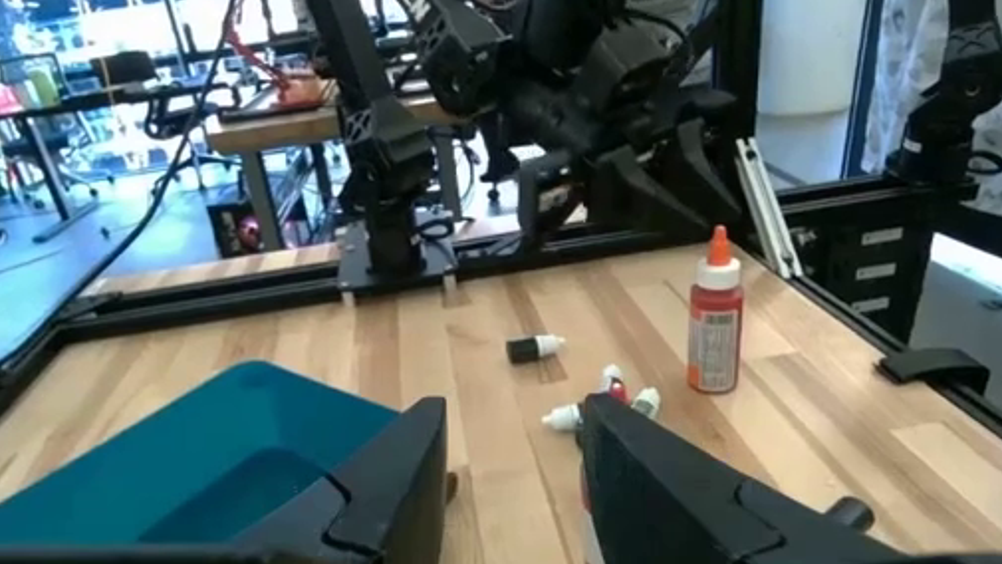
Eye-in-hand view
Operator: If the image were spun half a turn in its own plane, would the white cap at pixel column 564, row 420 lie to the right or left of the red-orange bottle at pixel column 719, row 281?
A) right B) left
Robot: A
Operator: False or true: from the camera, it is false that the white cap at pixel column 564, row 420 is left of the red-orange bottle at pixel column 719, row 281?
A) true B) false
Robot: B
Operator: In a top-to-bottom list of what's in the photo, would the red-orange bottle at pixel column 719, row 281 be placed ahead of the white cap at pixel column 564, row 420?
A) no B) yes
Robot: B
